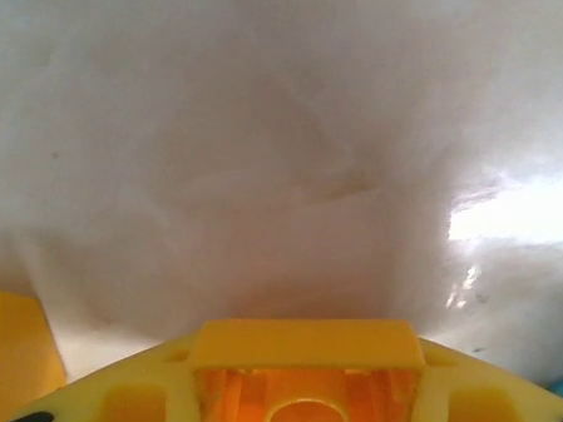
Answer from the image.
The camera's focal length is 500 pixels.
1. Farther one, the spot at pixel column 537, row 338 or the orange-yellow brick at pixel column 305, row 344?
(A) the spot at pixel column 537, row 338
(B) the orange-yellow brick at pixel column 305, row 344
A
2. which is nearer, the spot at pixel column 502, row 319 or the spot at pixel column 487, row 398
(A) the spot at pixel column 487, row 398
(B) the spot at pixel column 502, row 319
A
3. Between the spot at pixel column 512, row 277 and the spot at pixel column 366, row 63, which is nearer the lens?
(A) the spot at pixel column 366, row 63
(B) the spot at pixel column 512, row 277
A
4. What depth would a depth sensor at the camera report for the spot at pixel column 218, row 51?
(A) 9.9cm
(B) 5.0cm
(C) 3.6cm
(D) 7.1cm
D
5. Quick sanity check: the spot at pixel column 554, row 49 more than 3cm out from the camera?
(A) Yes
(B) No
A
